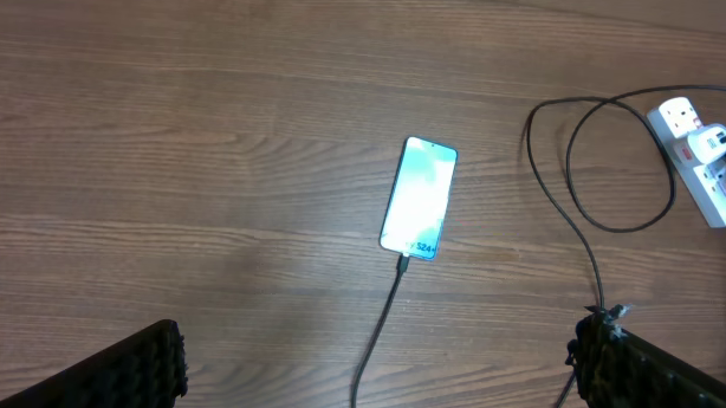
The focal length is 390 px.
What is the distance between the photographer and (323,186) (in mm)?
507

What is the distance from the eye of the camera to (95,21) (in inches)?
19.88

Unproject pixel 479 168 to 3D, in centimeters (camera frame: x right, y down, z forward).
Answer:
(16.5, -5.0, 54.1)

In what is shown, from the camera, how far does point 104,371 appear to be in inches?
2.61

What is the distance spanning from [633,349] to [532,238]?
0.494 meters

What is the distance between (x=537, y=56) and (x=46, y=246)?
0.711m

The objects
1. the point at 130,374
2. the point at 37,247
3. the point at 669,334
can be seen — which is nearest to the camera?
the point at 130,374

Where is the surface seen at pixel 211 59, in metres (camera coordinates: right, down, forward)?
(-0.204, -0.194, 0.517)

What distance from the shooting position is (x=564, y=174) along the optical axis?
558mm

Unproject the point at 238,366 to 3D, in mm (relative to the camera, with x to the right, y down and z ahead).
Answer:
(-148, 192, 455)

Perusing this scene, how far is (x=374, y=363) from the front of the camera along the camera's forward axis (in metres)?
0.477

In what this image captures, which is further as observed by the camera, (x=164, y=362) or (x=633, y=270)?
(x=633, y=270)

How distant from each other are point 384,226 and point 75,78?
43.6 cm

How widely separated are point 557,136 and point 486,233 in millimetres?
191

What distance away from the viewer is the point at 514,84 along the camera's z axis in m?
0.574

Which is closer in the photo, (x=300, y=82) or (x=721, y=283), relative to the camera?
(x=300, y=82)

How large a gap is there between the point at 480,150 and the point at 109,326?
0.520m

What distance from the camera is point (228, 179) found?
0.491 meters

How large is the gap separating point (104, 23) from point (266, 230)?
34.9cm

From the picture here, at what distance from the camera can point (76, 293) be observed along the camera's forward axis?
0.445 m

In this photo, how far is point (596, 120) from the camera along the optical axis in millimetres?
582

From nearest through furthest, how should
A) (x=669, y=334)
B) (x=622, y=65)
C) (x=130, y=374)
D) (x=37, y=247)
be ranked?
(x=130, y=374) < (x=37, y=247) < (x=669, y=334) < (x=622, y=65)

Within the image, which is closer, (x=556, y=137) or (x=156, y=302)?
(x=156, y=302)
